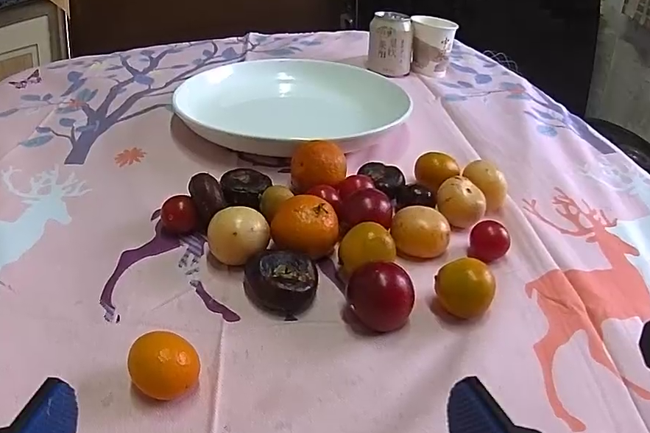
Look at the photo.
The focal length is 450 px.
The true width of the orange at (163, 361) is 4 cm.
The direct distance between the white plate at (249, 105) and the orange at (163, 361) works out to 37 cm.
